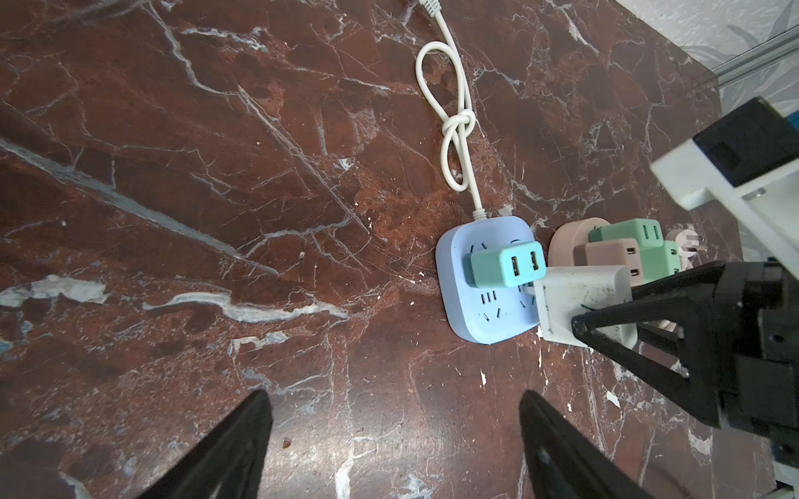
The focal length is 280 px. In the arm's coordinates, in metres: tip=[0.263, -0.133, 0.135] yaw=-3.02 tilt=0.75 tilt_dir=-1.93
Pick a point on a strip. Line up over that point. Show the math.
Strip: pixel (476, 315)
Going straight down, the gripper lands at: (326, 352)
Error right in the image ≈ 0.114 m
Error up in the image ≈ 0.023 m
Image right, in the arm's axes = (cos(yaw), sin(yaw)) = (cos(-3.02), sin(-3.02)) = (-0.993, -0.121)
Image up, in the arm's axes = (-sin(yaw), cos(yaw)) = (0.121, -0.993)
Move = error right × image right + error up × image up = 0.114 × (-0.993, -0.121) + 0.023 × (0.121, -0.993) = (-0.110, -0.037) m
Target = tip + move = (0.263, -0.133) + (-0.110, -0.037) = (0.153, -0.170) m
Distance to move = √((-0.110)² + (-0.037)²) = 0.116 m
Lined up already (within 0.02 m)? 0.116 ≥ 0.02, so no
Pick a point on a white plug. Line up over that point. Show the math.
White plug: pixel (579, 302)
Going straight down, the gripper lands at: (326, 352)
Error right in the image ≈ 0.175 m
Error up in the image ≈ 0.033 m
Image right, in the arm's axes = (cos(yaw), sin(yaw)) = (cos(-3.02), sin(-3.02)) = (-0.993, -0.121)
Image up, in the arm's axes = (-sin(yaw), cos(yaw)) = (0.121, -0.993)
Move = error right × image right + error up × image up = 0.175 × (-0.993, -0.121) + 0.033 × (0.121, -0.993) = (-0.170, -0.054) m
Target = tip + move = (0.263, -0.133) + (-0.170, -0.054) = (0.093, -0.187) m
Distance to move = √((-0.170)² + (-0.054)²) = 0.178 m
Lined up already (within 0.02 m)? 0.178 ≥ 0.02, so no
